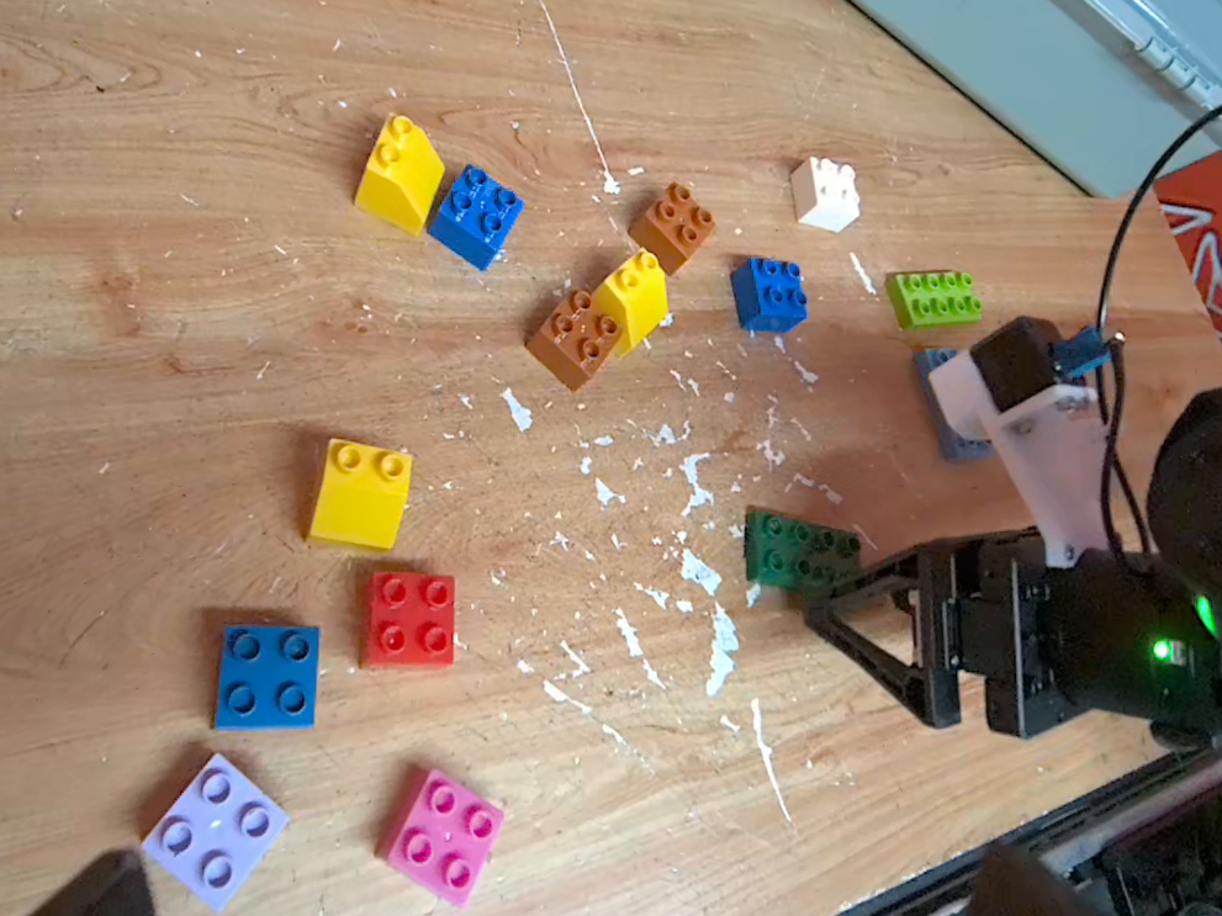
[request] Which way would a fan aimed from the lilac brick at <210, 840> at the green brick at <809, 557> push the air, left or right as seen by the camera?
[reply] Right
[request] In the camera view, does sliding the green brick at <809, 557> toward the lilac brick at <210, 840> mean moving it left or right?
[reply] Left
[request] If the photo is trimmed a little at a time from the bottom, which of the lilac brick at <210, 840> or the green brick at <809, 557> gets cut off first?
[reply] The lilac brick
